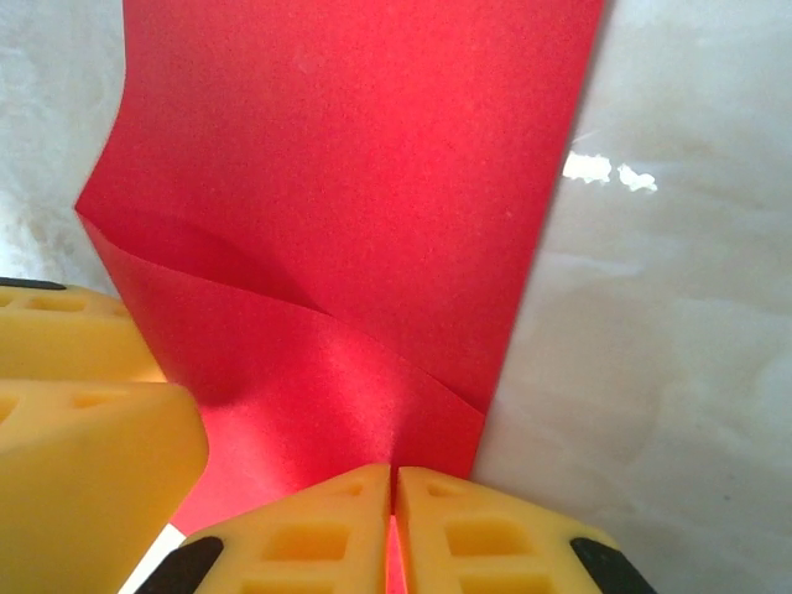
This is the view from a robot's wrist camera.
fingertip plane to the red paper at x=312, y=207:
1.5cm
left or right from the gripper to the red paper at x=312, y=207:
left
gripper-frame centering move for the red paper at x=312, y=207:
left: 1.5cm; up: 5.0cm
